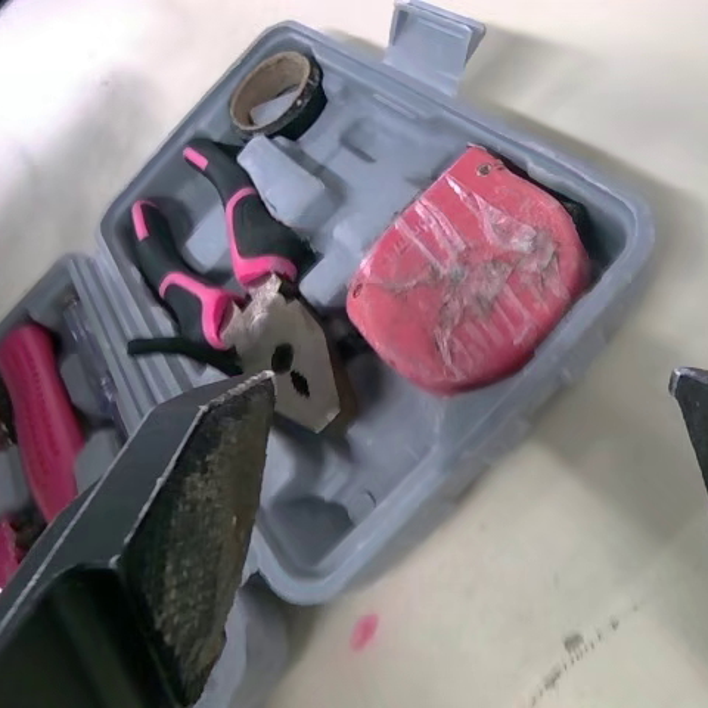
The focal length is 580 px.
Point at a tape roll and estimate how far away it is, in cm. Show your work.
Position in the image: (279, 99)
Edges: (245, 134), (316, 63)
Size in pixels = √((316 − 245)² + (134 − 63)²) = 100 px
Physical size ≈ 3.5 cm
Depth = focal length × physical size ÷ size in pixels = 580 × 3.5 ÷ 100 = 20.3 cm
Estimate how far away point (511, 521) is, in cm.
12.5
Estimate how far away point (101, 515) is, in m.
0.058
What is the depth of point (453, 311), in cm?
12.9
